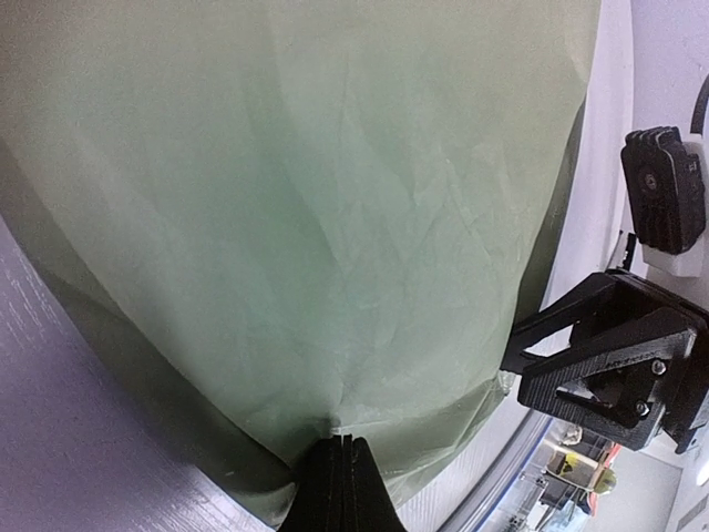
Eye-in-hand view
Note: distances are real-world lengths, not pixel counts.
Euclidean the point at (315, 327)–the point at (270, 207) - 0.03 m.
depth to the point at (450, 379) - 0.13 m.
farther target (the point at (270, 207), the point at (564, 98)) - The point at (564, 98).
